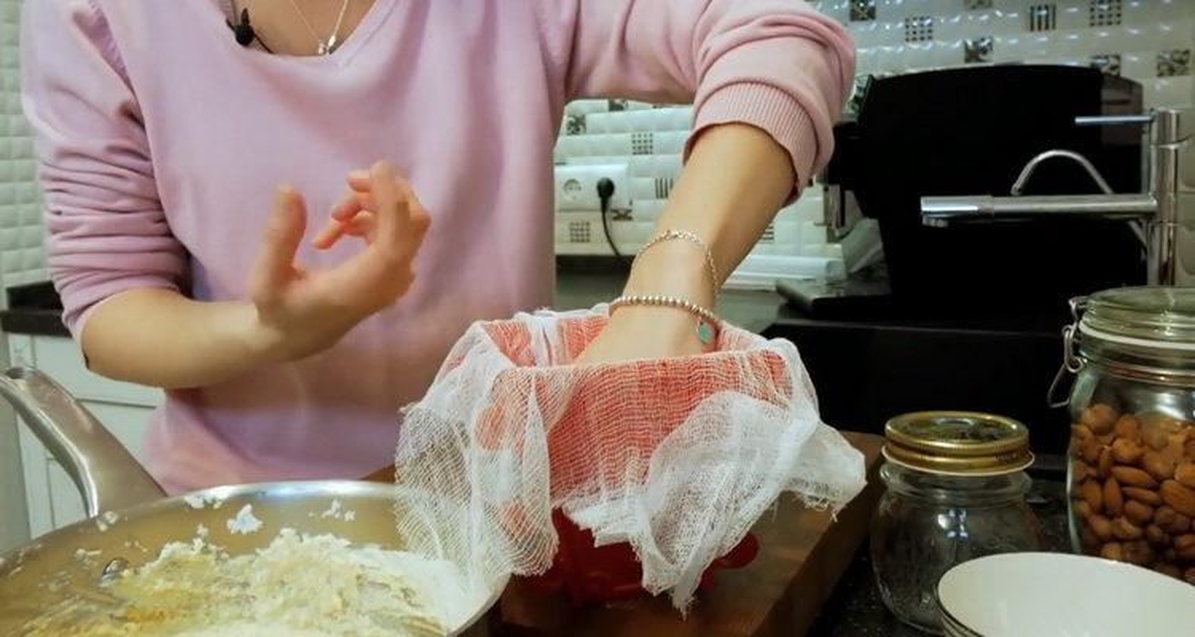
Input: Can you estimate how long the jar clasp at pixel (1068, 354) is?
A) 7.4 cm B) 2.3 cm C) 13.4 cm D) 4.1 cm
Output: A)
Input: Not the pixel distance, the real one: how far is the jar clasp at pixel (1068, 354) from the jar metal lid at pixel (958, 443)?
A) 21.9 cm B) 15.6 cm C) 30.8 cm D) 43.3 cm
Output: B)
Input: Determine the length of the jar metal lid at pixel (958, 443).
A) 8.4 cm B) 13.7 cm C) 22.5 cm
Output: A)
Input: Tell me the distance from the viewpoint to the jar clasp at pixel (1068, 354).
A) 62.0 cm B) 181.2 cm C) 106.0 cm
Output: C)
